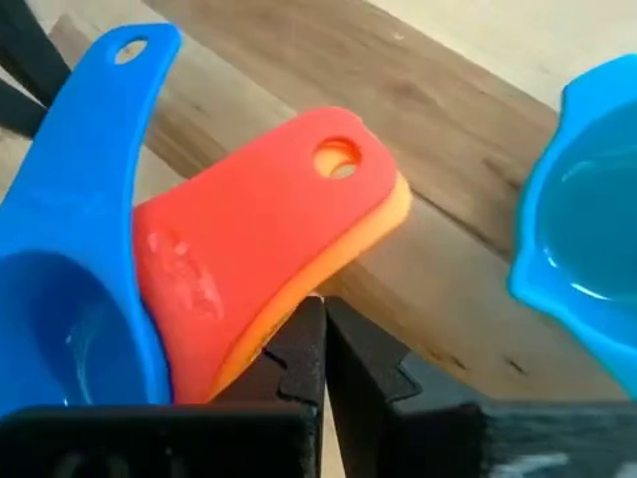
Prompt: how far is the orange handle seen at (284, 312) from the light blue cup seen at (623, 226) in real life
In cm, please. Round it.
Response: Straight line: 9 centimetres.

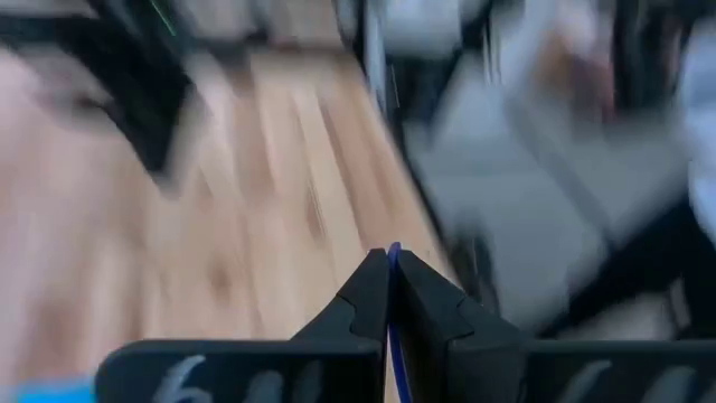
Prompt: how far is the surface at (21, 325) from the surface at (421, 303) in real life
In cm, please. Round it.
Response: Straight line: 37 centimetres.

